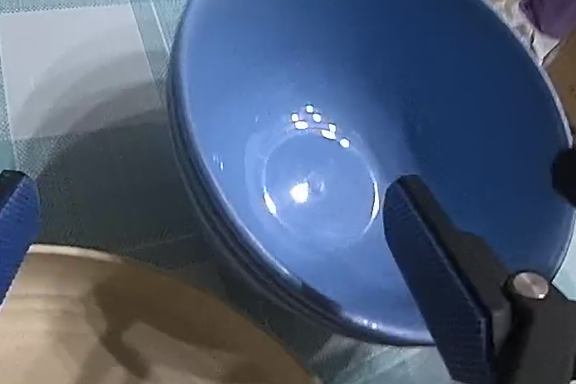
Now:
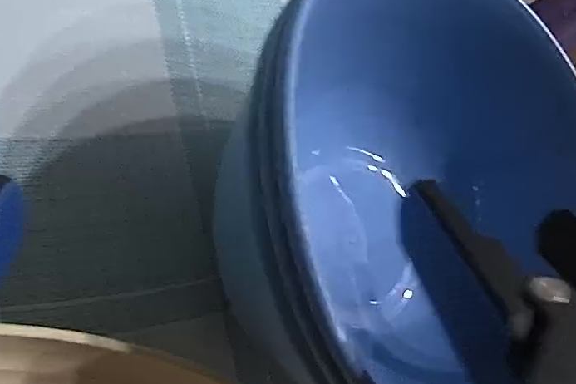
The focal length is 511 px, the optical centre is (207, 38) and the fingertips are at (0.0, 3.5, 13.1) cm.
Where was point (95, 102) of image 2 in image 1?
[96, 104]
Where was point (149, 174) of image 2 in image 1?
[143, 153]
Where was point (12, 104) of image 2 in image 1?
[30, 113]
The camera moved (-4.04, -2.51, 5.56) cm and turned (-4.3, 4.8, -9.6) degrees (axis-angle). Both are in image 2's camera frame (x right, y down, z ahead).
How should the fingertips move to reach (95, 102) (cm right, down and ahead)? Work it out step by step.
Same point in image 1: (96, 104)
Lens distortion: small
Without the rotation = (96, 104) rotated by (4.3, -4.8, 9.6) degrees = (45, 43)
Parallax in y = 43 − 102 = -59 px
Pixels from centre = 43 − 38 = 5 px
Depth = (focal length × move down − pixels from centre × move ahead) ÷ parallax = (511 × (-2.51) − 5 × 5.56) ÷ (-59) = (-1282.61 − 27.8) ÷ (-59) = -1310.41 ÷ (-59) = 22.2 cm
Right of the camera = (x − centre x) × depth ÷ focal length = (95 − 207) × 22.2 ÷ 511 = -4.9 cm
Down from the camera = (y − centre y) × depth ÷ focal length = (102 − 38) × 22.2 ÷ 511 = 2.8 cm
From the fingertips = (right, down, depth) − fingertips = (-4.9, 2.8, 22.2) − (0.0, 3.5, 13.1) = (-4.9, -0.7, 9.1) cm
Would closing now pinch that exact spot? no
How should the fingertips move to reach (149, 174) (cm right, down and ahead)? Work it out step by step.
Same point in image 1: (143, 153)
Lens distortion: small
Without the rotation = (143, 153) rotated by (4.3, -4.8, 9.6) degrees = (85, 99)
Parallax in y = 99 − 174 = -75 px
Pixels from centre = 99 − 38 = 61 px
Depth = (focal length × move down − pixels from centre × move ahead) ÷ parallax = (511 × (-2.51) − 61 × 5.56) ÷ (-75) = (-1282.61 − 339.16) ÷ (-75) = -1621.77 ÷ (-75) = 21.6 cm
Right of the camera ≈ -2.5 cm
Down from the camera ≈ 5.9 cm
From the fingertips = (right, down, depth) − fingertips = (-2.5, 5.9, 21.6) − (0.0, 3.5, 13.1) = (-2.5, 2.4, 8.5) cm
Would closing now pinch that exact spot? no
